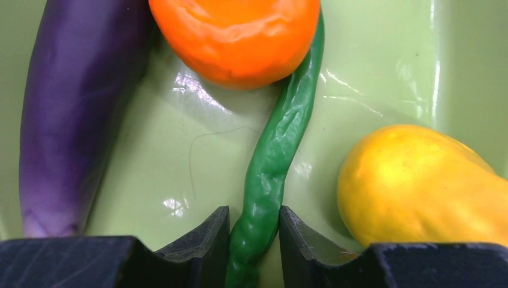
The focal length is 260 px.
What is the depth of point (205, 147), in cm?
15.8
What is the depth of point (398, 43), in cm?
16.4
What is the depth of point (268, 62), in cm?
10.0
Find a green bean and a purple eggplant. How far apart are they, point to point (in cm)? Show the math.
Green bean: pixel (256, 225), depth ~ 12.9 cm
Purple eggplant: pixel (96, 34), depth ~ 11.3 cm
Offset across the image ~ 11.3 cm
Depth offset = 12.9 - 11.3 = 1.6 cm
Straight-line distance = sqrt(offset across the image**2 + depth offset**2) = sqrt(11.3**2 + 1.6**2) = 11.4 cm
